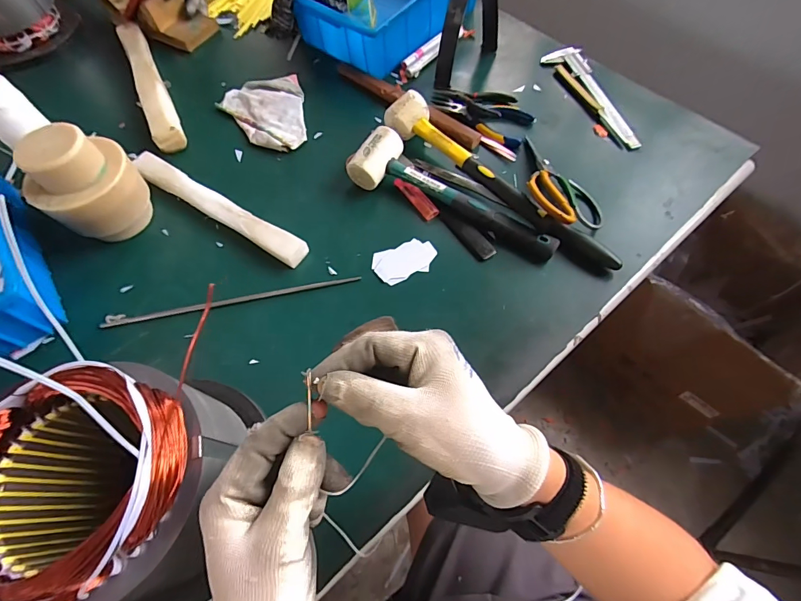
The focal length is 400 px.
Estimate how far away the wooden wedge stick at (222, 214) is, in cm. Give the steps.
Endpoints: (133, 159), (304, 258)
Physical size ≈ 26.7 cm
Apparent size = √((304 − 133)² + (258 − 159)²) = 198 px
Distance from the camera = focal length × physical size / apparent size = 400 × 26.7 / 198 = 53.9 cm
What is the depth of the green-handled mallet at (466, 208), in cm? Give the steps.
Endpoints: (364, 140), (546, 262)
Physical size ≈ 28.1 cm
Apparent size = √((546 − 364)² + (262 − 140)²) = 219 px
Distance from the camera = focal length × physical size / apparent size = 400 × 28.1 / 219 = 51.3 cm
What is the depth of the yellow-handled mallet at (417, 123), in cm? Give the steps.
Endpoints: (394, 102), (612, 269)
Physical size ≈ 35.5 cm
Apparent size = √((612 − 394)² + (269 − 102)²) = 275 px
Distance from the camera = focal length × physical size / apparent size = 400 × 35.5 / 275 = 51.6 cm
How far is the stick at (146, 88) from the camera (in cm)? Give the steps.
Endpoints: (128, 22), (174, 152)
Physical size ≈ 22.6 cm
Apparent size = √((174 − 128)² + (152 − 22)²) = 138 px
Distance from the camera = focal length × physical size / apparent size = 400 × 22.6 / 138 = 65.5 cm
